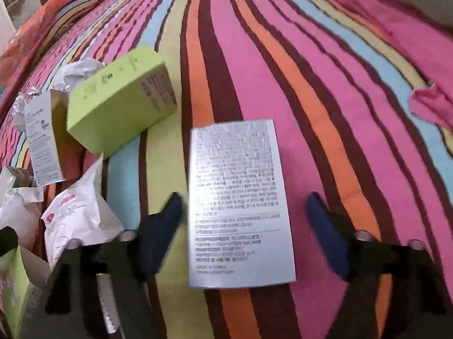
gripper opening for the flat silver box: 4.6 centimetres
